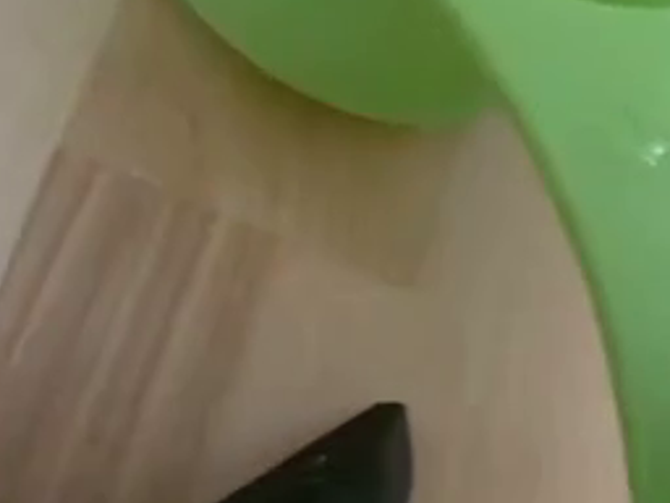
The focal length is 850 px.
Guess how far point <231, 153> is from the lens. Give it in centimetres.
11.4 centimetres

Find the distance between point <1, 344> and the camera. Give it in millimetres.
99 millimetres

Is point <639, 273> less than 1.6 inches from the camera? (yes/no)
No

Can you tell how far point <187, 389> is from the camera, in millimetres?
105 millimetres

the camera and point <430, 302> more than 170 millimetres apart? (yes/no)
No

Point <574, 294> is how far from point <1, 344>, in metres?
0.079 metres

